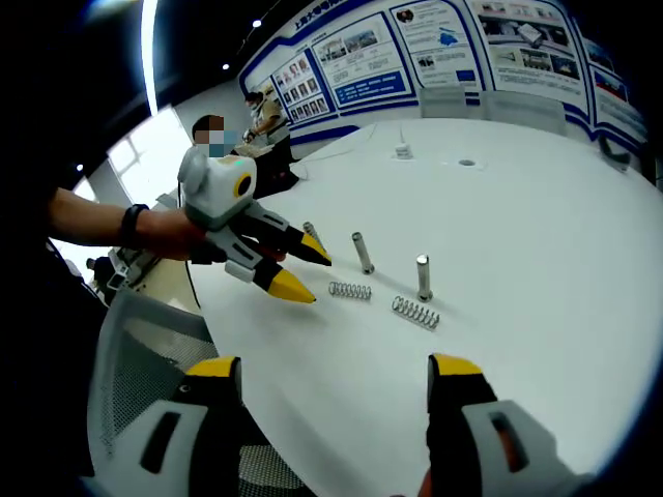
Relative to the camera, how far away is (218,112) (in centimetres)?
328.1

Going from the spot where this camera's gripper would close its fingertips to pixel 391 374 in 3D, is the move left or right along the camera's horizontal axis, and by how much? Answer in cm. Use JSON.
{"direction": "right", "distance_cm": 4.6}

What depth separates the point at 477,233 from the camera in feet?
0.826

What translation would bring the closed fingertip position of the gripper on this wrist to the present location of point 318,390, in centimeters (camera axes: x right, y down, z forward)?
(-2.0, 6.7, 5.4)

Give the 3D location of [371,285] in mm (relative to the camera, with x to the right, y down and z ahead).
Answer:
(43, 35, 257)

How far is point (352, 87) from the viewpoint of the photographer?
6.723 ft

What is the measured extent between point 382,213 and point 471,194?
0.549ft

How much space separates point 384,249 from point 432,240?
0.221 feet

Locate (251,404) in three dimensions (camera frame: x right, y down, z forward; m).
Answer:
(-0.091, 0.160, 0.183)

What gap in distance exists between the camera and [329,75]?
206.5 cm

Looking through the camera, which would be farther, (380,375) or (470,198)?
(470,198)

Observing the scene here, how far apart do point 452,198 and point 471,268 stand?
0.531 ft

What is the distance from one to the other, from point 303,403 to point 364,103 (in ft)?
9.287

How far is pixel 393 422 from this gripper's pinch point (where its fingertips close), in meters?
0.088

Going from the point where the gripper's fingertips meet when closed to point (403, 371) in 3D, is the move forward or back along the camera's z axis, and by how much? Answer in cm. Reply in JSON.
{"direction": "forward", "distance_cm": 4.3}

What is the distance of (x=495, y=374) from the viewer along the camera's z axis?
129mm

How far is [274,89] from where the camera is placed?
9.335ft

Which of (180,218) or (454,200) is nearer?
(180,218)

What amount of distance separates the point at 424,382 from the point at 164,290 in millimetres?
3151

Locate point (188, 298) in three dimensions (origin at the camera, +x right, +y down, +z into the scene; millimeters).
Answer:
(-1512, 435, 1840)

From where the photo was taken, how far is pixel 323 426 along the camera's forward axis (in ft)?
0.495

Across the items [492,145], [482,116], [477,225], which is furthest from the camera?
[482,116]

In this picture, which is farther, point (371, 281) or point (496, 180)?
point (496, 180)

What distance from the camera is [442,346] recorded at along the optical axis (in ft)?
0.562

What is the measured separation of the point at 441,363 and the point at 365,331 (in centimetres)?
13.5

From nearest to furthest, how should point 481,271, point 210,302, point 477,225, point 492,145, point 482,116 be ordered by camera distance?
point 481,271 < point 477,225 < point 210,302 < point 492,145 < point 482,116

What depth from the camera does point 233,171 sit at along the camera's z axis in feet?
0.577
